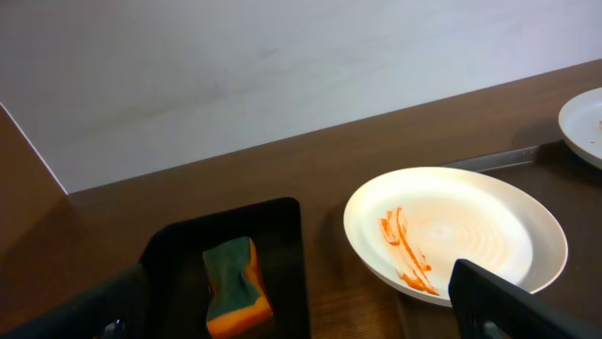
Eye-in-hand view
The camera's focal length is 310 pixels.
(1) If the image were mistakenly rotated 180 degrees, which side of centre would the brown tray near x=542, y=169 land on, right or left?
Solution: left
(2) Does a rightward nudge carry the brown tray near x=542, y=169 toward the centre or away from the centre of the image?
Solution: away from the centre
